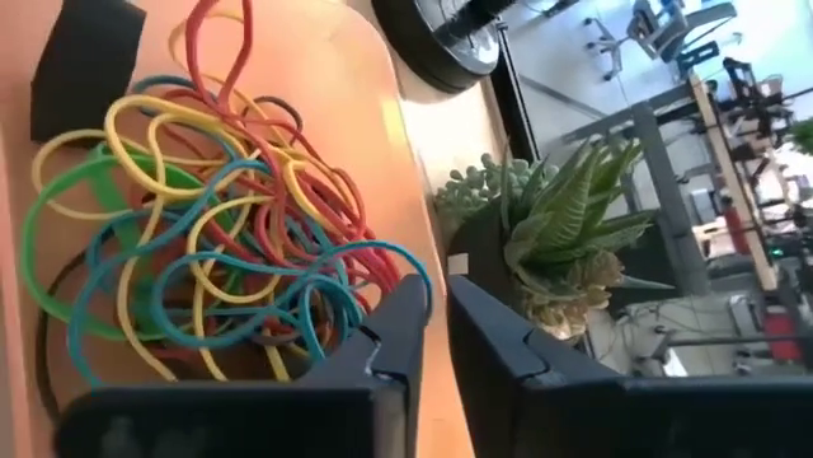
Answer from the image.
Input: How far ahead of your fingertips is the small black block at 83,62, counting only the way the gripper faces in inches?
Output: 1.2 in
Input: The gripper needs to line up with the small black block at 83,62; what side-to-side move does that take in inches?
Output: 4.1 in to the left
Input: From the wrist camera's point of view, how high or low is the small black block at 83,62 relative to the gripper's aim in inches?
Output: 2.3 in up
